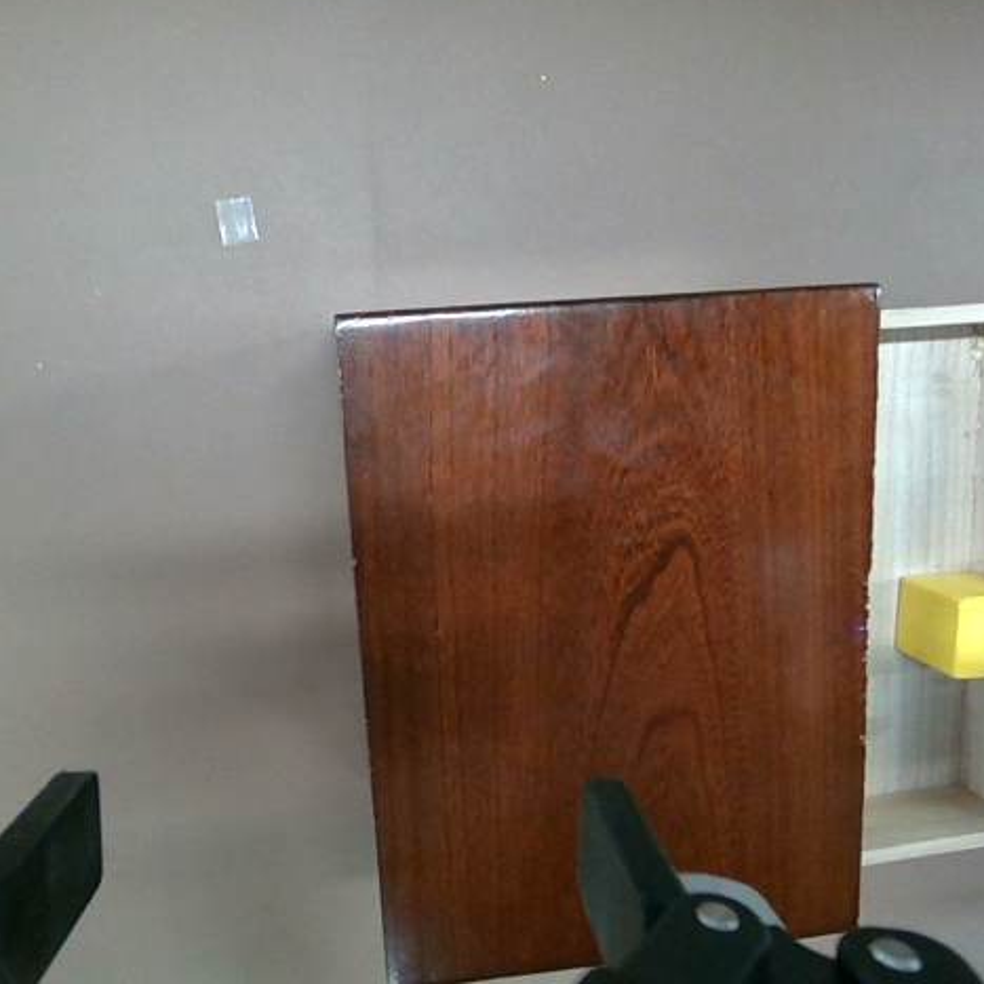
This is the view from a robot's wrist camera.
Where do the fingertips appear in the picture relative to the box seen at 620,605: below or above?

below

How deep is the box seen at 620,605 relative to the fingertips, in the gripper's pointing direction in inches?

around 9.0 in

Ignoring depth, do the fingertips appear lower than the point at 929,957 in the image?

no

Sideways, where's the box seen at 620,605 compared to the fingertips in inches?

right by 4.7 in

